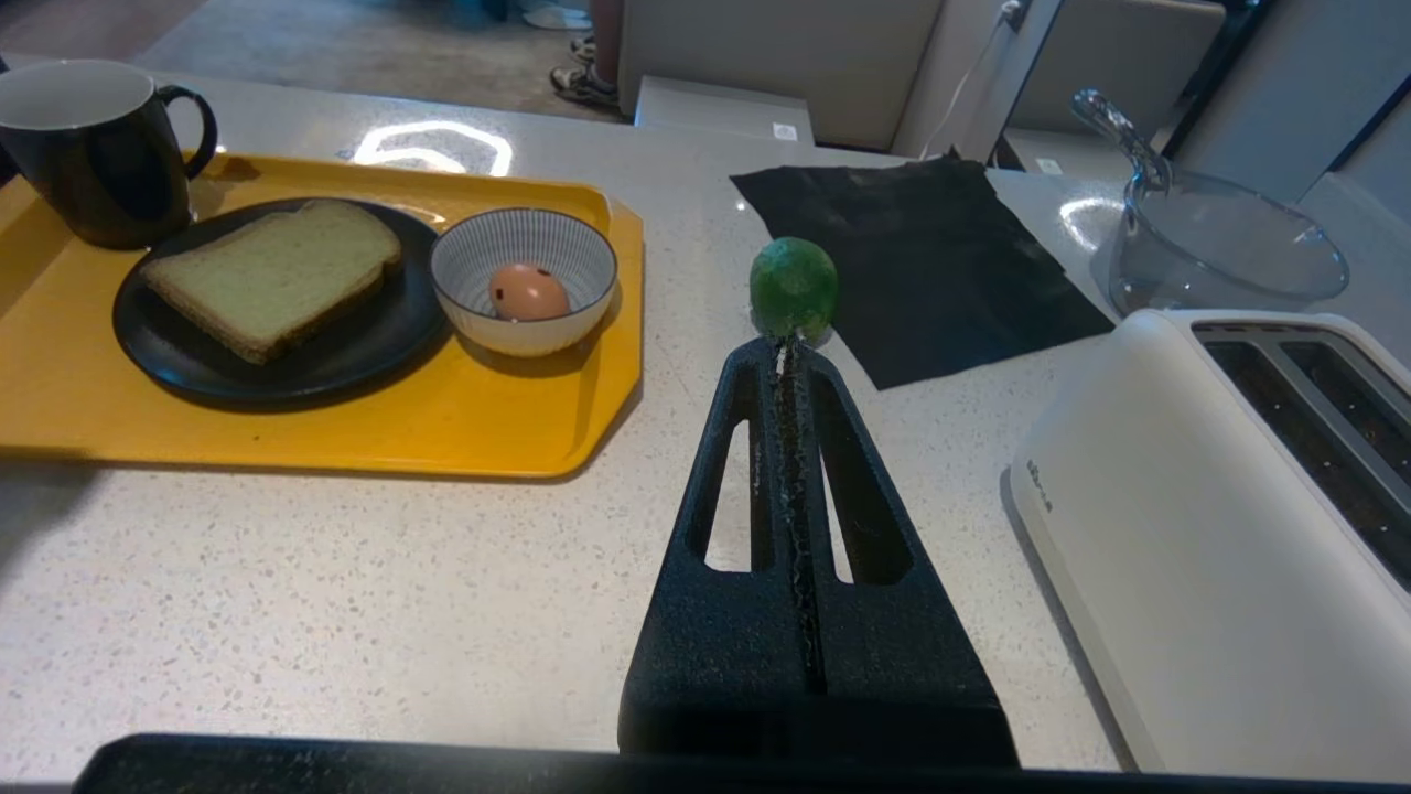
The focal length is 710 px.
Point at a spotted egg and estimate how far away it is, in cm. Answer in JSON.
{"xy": [529, 291], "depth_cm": 44.9}
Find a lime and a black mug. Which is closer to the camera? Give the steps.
Lime: pixel (793, 288), depth ≈ 48.0 cm
Black mug: pixel (94, 149), depth ≈ 43.0 cm
Depths: 43.0 < 48.0
Answer: black mug
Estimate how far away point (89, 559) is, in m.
0.347
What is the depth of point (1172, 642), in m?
0.310
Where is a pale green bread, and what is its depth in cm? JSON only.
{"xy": [272, 271], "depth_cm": 46.1}
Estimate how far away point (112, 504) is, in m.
0.368
